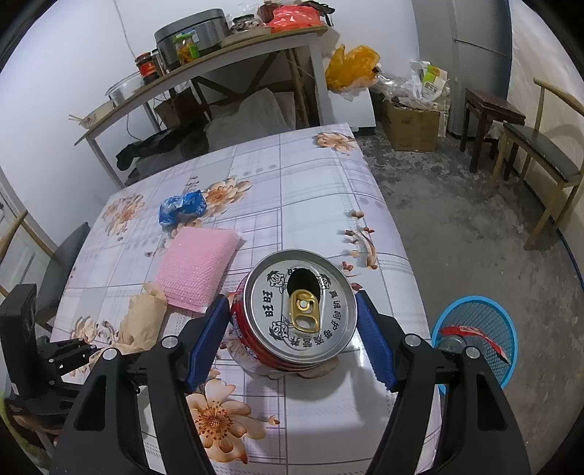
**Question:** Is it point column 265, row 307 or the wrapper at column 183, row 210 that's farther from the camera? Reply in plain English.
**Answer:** In terms of distance to the camera, between point column 265, row 307 and the wrapper at column 183, row 210 the larger belongs to the wrapper at column 183, row 210.

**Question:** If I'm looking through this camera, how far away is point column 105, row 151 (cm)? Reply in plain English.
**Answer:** Point column 105, row 151 sits 95.2 centimetres from the camera.

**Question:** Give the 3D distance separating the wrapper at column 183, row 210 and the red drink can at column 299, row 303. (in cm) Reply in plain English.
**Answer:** The wrapper at column 183, row 210 and the red drink can at column 299, row 303 are 28.4 centimetres apart.

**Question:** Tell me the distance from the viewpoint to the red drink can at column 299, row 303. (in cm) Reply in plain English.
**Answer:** From the lens, the red drink can at column 299, row 303 is about 10.3 centimetres away.

